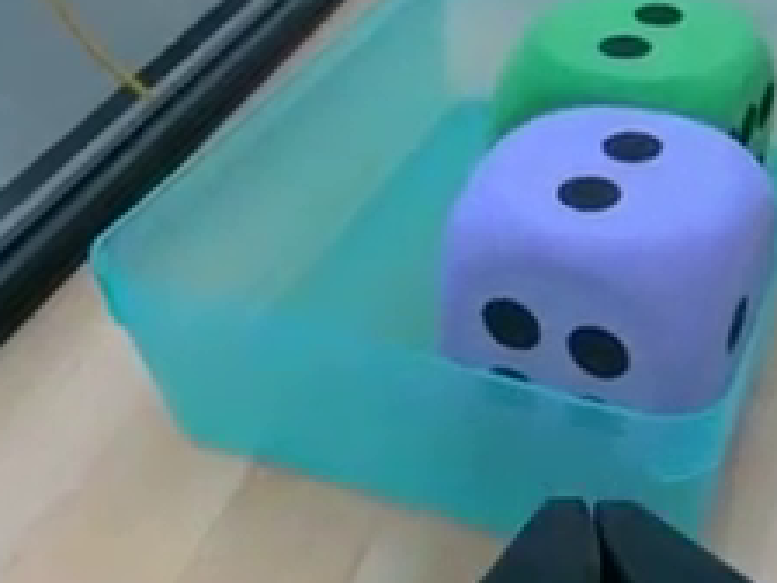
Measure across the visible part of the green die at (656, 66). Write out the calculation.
Real size ≈ 8.5 cm
Edge pixels: (515, 55), (771, 76)
Size in pixels = sqrt((771 - 515)^2 + (76 - 55)^2) = 257 px
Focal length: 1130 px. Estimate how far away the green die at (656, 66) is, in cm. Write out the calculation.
Distance = focal length * real size / size in pixels = 1130 * 8.5 / 257 = 37.4 cm
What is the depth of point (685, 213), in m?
0.296
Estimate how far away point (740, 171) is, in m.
0.312
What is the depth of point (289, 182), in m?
0.393
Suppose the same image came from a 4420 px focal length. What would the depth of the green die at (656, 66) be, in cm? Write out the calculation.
Distance = focal length * real size / size in pixels = 4420 * 8.5 / 257 = 146.2 cm
